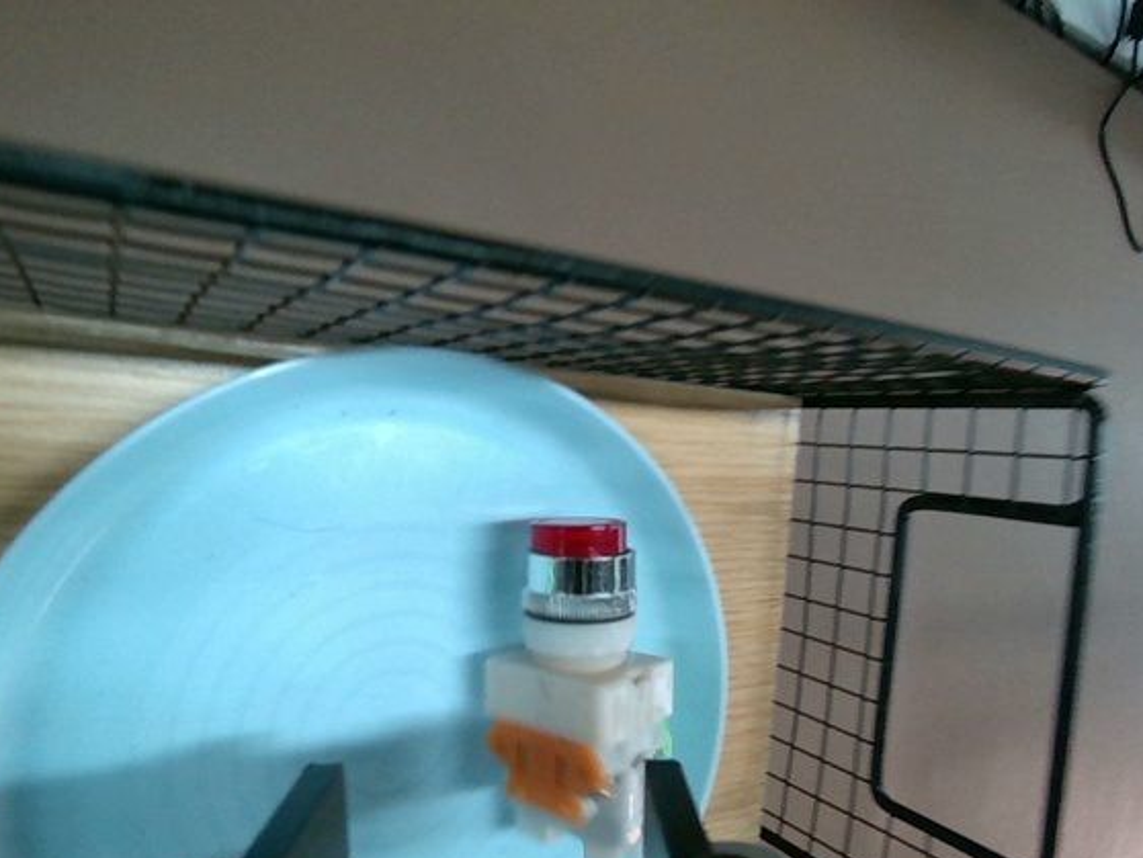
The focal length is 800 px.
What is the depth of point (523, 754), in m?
0.206
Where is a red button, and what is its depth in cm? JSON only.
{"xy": [554, 537], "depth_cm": 20.0}
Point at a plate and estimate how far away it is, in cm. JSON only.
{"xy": [273, 584], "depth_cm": 17.9}
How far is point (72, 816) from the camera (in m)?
0.161
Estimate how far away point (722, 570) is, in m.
0.276
